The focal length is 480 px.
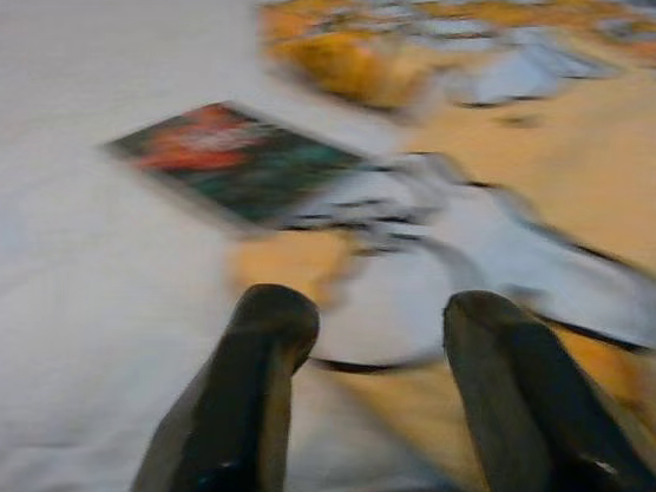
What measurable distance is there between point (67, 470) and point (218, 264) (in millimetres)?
147

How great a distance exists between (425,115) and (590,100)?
0.145 m

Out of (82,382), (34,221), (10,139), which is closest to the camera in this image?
(82,382)

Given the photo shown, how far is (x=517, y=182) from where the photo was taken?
364 mm

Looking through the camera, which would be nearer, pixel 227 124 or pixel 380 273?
pixel 380 273

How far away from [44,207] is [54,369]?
0.148 meters

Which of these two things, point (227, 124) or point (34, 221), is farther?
point (227, 124)

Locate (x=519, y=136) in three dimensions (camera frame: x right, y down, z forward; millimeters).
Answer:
(158, -90, 395)

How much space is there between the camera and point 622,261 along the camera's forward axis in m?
0.304

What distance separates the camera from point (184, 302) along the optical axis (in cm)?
30.9

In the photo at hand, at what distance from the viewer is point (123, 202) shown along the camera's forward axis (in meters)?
0.376

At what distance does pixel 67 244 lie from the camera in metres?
0.338

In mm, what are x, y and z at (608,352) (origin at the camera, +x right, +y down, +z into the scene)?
(164, 62, 275)

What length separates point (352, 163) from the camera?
0.413 metres

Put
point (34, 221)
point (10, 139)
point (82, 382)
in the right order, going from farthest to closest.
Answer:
point (10, 139)
point (34, 221)
point (82, 382)

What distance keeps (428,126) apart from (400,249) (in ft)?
0.512

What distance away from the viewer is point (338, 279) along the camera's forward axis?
307mm

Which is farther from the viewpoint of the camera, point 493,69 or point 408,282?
point 493,69

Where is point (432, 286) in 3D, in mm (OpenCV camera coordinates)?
(66, 26, 303)

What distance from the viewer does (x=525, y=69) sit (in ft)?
1.508

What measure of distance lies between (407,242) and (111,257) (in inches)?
8.03

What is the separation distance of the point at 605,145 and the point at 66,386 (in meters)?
0.413

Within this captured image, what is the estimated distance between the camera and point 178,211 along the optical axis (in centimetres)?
36.5
